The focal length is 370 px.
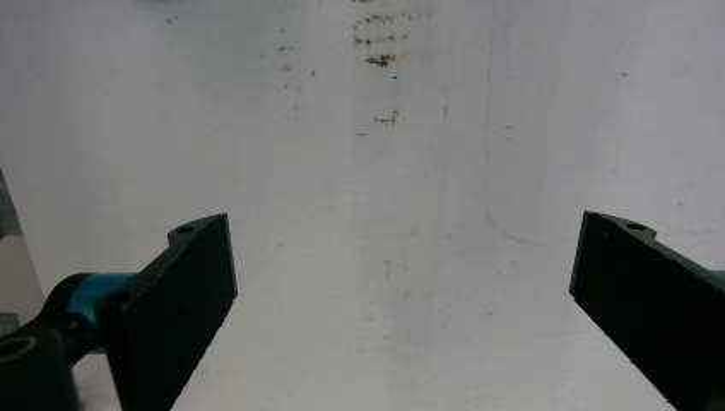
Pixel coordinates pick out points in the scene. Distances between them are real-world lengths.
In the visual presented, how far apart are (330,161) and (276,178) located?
36 millimetres

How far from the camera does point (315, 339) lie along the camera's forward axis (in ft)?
0.87

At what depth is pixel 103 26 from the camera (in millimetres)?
207

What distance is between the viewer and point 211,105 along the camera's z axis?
219 mm

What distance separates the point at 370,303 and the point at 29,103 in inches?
9.54

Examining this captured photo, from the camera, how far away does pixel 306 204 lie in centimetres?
23.6

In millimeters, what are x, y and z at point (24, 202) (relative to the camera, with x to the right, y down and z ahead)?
(-215, -1, 236)

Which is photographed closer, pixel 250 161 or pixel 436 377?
pixel 250 161

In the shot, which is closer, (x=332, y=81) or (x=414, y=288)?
(x=332, y=81)

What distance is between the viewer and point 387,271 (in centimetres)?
24.9

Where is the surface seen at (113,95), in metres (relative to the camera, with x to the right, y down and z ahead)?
(-0.146, -0.065, 0.217)

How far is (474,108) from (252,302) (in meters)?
0.19

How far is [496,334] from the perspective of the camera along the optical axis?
264 millimetres

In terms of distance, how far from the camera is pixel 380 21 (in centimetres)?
20.7

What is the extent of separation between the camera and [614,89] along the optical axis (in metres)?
0.22

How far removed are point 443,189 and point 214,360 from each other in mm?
204

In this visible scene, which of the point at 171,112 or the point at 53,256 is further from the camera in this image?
the point at 53,256
